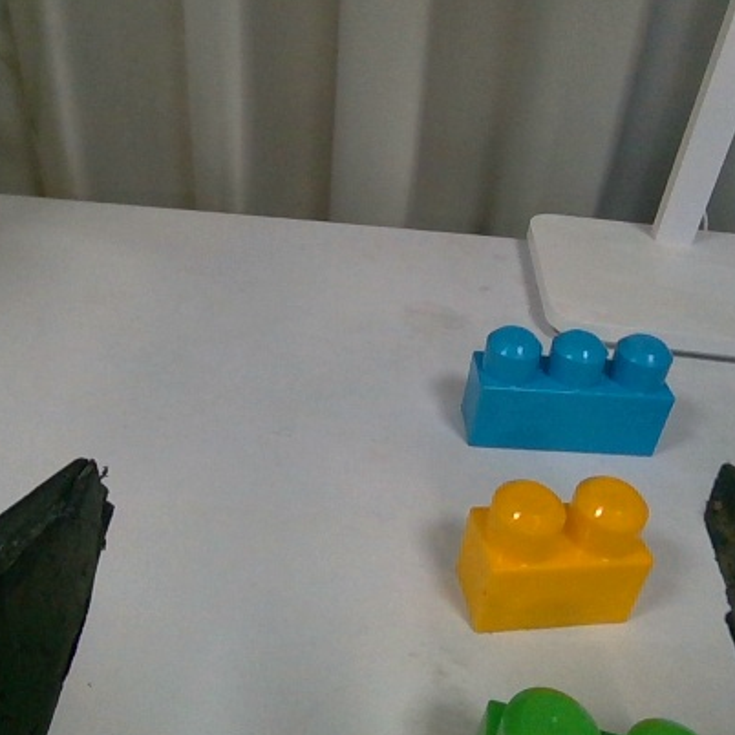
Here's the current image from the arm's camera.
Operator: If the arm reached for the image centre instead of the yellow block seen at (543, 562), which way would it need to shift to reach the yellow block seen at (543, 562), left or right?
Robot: right
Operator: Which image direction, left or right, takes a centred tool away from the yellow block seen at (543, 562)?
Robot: left
